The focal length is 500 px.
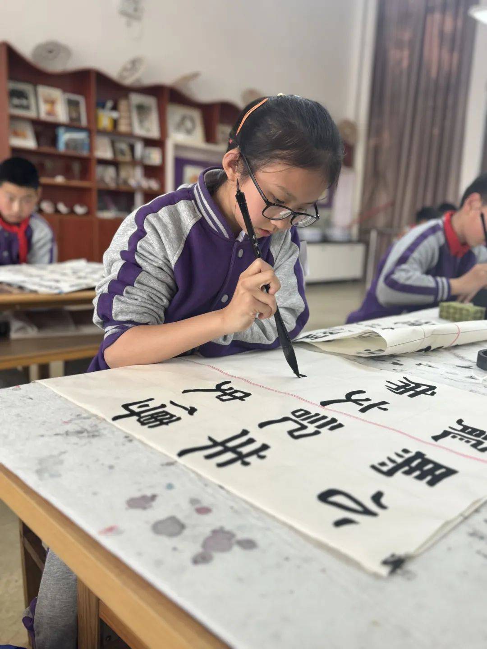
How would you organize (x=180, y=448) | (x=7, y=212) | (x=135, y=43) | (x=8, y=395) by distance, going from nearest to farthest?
(x=180, y=448) < (x=8, y=395) < (x=7, y=212) < (x=135, y=43)

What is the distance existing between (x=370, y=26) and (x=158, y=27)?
9.70ft

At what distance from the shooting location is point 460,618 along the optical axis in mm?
310

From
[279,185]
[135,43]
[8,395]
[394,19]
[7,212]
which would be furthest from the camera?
[394,19]

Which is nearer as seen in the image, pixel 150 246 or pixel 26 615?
pixel 26 615

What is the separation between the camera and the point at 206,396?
667 millimetres

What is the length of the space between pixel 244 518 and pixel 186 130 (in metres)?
5.31

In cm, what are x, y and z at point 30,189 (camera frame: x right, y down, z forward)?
(-96, -61, 227)

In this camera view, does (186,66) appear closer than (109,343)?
No

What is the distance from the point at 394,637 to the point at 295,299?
788 mm

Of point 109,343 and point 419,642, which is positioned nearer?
point 419,642

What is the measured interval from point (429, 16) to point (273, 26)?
5.77 feet

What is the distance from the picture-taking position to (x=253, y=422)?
582 mm

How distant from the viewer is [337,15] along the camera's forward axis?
632cm

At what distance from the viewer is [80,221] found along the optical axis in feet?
15.0

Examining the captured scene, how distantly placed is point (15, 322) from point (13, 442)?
1.46 m

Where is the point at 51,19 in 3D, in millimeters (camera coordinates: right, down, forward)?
(-1632, -2589, 4273)

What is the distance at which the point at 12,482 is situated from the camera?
0.46 m

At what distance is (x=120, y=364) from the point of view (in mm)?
858

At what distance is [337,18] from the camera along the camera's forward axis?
6.32m

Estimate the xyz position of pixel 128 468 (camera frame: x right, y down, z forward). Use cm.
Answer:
(-11, 13, 47)

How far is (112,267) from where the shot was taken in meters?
0.89

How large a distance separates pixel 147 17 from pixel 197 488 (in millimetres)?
5438
